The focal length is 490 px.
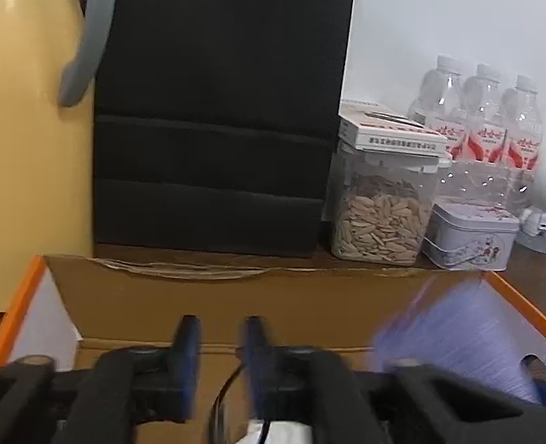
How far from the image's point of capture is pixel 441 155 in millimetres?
457

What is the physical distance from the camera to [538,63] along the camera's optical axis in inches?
23.62

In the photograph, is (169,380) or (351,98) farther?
(351,98)

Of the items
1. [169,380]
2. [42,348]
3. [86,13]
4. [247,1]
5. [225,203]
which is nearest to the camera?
[169,380]

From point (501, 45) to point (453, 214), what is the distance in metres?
0.257

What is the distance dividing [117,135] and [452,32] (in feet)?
1.404

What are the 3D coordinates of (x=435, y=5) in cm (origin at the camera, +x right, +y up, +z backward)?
(20.8, 26.5, -55.1)

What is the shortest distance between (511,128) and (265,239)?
0.361 meters

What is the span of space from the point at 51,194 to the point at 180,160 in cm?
15.9

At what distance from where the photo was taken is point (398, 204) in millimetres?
496

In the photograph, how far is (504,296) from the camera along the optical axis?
33.6 centimetres

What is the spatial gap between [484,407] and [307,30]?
0.409 m

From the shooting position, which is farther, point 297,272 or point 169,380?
point 297,272

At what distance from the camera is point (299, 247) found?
508 millimetres

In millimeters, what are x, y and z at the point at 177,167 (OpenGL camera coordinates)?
(-91, 52, -464)

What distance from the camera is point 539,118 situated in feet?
1.923

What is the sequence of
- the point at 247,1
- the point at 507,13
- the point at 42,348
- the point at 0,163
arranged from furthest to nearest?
the point at 507,13
the point at 247,1
the point at 0,163
the point at 42,348

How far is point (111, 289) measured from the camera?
304 millimetres

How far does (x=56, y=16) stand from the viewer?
290 millimetres

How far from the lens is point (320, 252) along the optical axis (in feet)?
1.741

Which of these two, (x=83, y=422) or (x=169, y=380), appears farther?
(x=169, y=380)

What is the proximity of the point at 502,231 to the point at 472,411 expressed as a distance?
503mm

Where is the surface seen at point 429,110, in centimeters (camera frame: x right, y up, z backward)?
(19.5, 13.4, -57.5)
